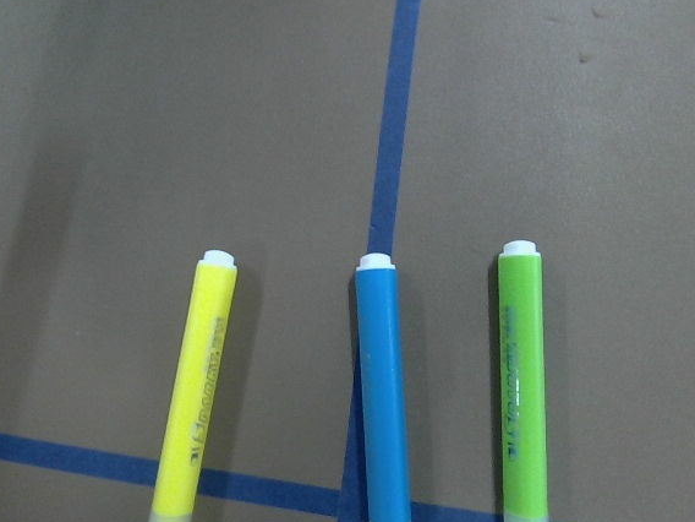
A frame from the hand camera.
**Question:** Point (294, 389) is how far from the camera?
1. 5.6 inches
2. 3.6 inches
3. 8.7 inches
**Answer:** 3.

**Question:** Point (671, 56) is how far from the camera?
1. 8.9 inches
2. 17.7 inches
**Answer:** 1.

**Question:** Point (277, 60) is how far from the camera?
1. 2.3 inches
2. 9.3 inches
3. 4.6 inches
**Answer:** 2.

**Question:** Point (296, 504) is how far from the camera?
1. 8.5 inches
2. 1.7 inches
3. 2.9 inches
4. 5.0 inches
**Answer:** 1.

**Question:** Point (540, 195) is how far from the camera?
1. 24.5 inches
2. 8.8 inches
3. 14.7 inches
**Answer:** 2.

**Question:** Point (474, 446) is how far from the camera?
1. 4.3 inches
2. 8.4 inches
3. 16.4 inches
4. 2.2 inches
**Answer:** 2.

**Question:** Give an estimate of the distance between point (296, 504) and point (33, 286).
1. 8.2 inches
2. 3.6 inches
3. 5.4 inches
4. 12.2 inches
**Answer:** 3.

